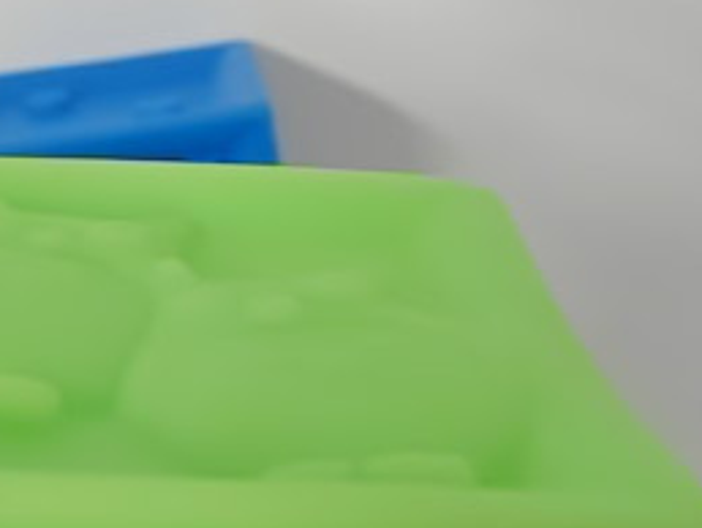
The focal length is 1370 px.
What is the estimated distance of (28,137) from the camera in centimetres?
19.6

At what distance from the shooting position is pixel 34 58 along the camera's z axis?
0.777ft

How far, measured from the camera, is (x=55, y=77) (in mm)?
229

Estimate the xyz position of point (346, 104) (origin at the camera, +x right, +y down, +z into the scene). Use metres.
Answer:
(-0.001, -0.028, 0.247)

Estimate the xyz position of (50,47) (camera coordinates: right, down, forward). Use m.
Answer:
(-0.053, -0.038, 0.237)

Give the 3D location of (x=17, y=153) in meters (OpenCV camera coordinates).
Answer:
(-0.047, -0.016, 0.192)

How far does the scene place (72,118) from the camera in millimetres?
204

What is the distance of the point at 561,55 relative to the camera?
9.81 inches

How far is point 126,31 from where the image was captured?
23.8 cm

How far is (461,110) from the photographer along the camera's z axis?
25.0 centimetres

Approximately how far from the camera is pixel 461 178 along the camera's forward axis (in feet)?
0.83

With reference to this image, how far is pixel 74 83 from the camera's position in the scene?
0.740ft
